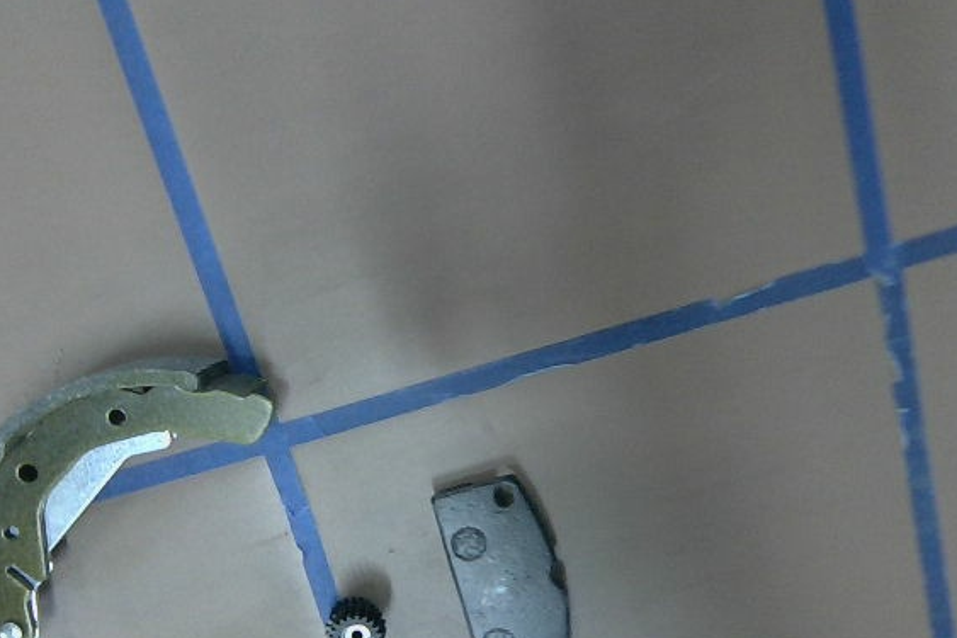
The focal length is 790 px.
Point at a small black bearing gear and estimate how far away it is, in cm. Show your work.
Pixel: (354, 626)
Edge pixels: (327, 629), (385, 629)
Size in pixels = 385 - 327 = 58 px
Physical size: about 2.3 cm
Distance from the camera = focal length * physical size / size in pixels = 790 * 2.3 / 58 = 31.3 cm
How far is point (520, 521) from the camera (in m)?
0.304
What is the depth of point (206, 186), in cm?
28.6
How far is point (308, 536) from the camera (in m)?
0.316
